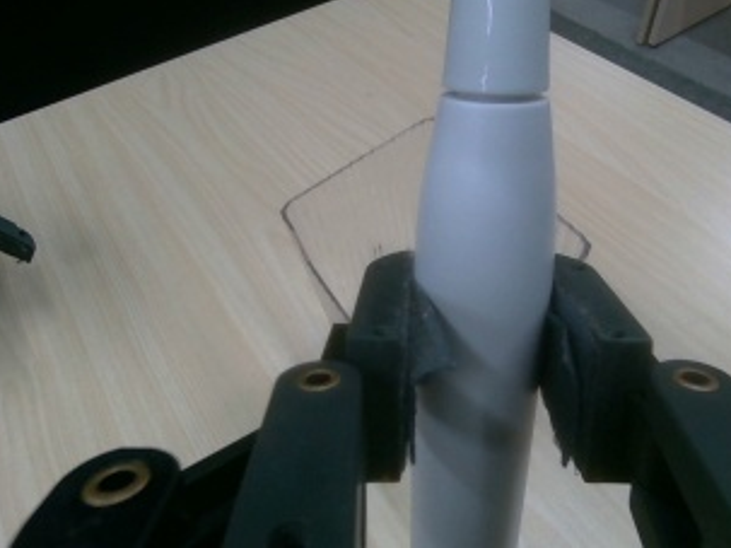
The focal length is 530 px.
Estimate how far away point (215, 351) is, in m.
0.315
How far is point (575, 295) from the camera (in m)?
0.086
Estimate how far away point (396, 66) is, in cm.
50.5
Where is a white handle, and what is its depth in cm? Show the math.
Position in the image: (486, 235)
Edges: (415, 257), (553, 259)
Apparent span = √((553 - 415)² + (259 - 257)²) = 138 px
Physical span ≈ 2.3 cm
Depth = focal length · physical span / apparent span = 530 · 2.3 / 138 = 8.8 cm
